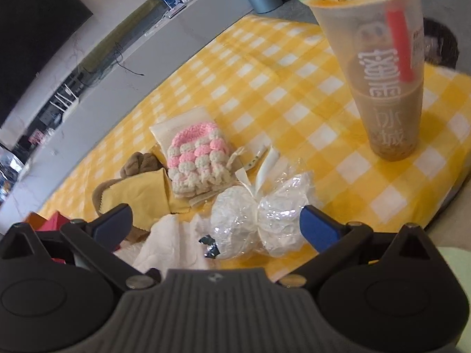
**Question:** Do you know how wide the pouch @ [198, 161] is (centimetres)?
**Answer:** 7.7 centimetres.

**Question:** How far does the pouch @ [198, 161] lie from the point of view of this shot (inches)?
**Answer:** 11.3 inches.

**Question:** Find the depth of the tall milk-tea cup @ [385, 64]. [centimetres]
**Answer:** 12.4 centimetres.

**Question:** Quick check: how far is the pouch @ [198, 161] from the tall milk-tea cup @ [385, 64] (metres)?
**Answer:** 0.211 metres.

